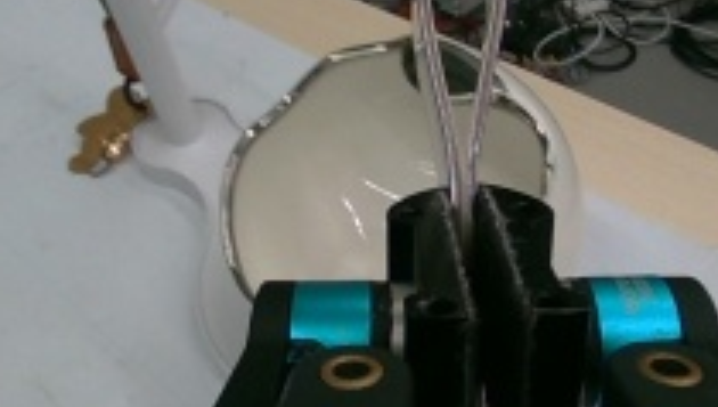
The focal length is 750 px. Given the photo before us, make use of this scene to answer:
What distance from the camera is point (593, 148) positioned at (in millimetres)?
412

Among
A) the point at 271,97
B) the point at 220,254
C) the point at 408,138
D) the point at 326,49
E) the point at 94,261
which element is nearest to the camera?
the point at 408,138

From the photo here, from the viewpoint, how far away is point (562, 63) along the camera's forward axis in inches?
56.36

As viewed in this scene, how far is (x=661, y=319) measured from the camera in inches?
3.26

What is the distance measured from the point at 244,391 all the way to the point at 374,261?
254 mm

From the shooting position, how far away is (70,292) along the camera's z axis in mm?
366

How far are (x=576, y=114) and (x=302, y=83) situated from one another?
199 mm

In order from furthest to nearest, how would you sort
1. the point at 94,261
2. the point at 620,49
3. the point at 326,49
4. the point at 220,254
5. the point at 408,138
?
the point at 620,49
the point at 326,49
the point at 94,261
the point at 220,254
the point at 408,138

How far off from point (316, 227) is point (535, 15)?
1.33m

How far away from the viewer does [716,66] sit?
138.7cm

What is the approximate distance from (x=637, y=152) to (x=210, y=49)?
274 millimetres

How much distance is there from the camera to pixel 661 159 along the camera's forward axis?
0.40 metres

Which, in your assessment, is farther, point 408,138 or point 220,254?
point 220,254

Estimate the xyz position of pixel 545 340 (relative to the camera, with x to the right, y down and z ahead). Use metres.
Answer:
(0.020, 0.014, 0.077)

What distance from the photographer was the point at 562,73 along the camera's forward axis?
1.43m

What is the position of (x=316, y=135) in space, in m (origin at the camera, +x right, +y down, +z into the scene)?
(-0.017, -0.028, 0.310)

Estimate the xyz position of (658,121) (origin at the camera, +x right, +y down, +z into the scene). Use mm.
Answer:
(535, -147, 1312)

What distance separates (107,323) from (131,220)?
64mm

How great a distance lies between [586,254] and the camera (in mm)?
343

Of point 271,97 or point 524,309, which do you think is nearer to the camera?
point 524,309

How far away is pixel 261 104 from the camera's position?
0.45 metres

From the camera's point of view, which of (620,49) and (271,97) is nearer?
(271,97)

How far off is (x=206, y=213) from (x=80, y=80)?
0.17m
